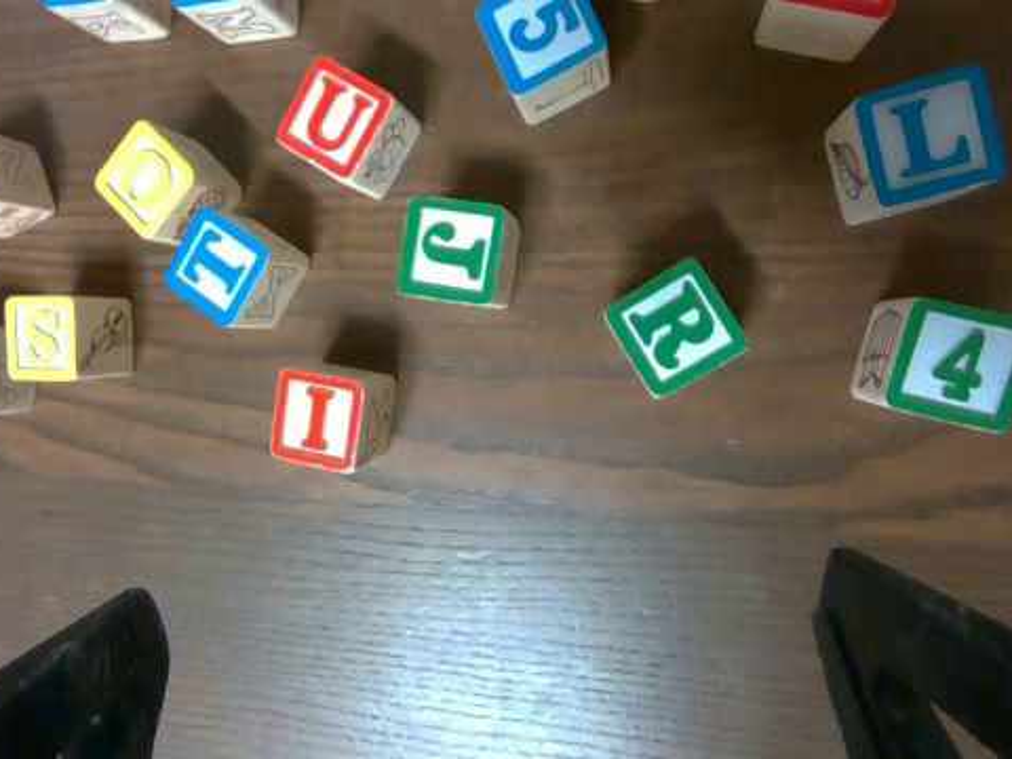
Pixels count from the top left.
To close the gap between the block seen at (351, 129) and the yellow-topped cube seen at (68, 334) by moving only the block seen at (351, 129), which way should the arm slide it in the image, left or right? left
Which of the block seen at (351, 129) or the wooden cube seen at (945, 355) would come nearer the other if slid rightward in the camera's view? the block
With a barrier placed midway between the yellow-topped cube seen at (68, 334) and the wooden cube seen at (945, 355), which side of it in the image, left or right, would the arm reach to grab the yellow-topped cube seen at (68, 334)? left
If the photo is cropped starting at the upper edge, would the block seen at (351, 129) be removed before the yellow-topped cube seen at (68, 334)? yes
